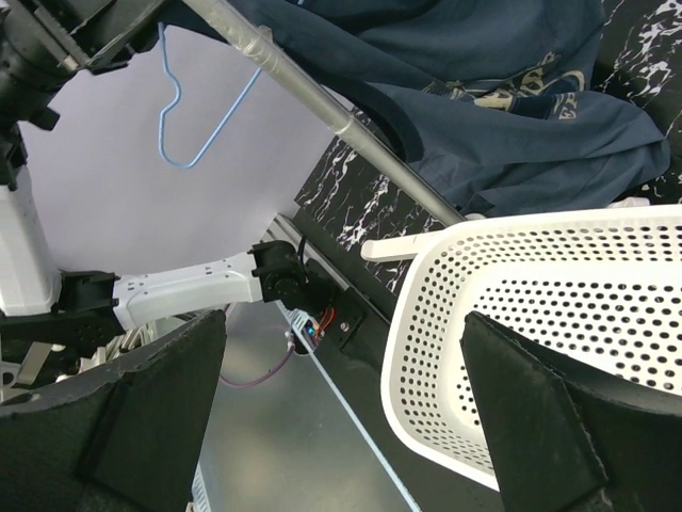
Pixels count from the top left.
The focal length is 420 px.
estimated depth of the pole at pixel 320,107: 13.8 inches.
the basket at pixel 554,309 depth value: 16.9 inches.
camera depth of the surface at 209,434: 32.0 inches.
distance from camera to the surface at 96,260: 31.7 inches.
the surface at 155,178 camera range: 30.9 inches.
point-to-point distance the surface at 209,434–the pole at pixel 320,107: 27.7 inches.
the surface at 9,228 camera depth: 17.1 inches.
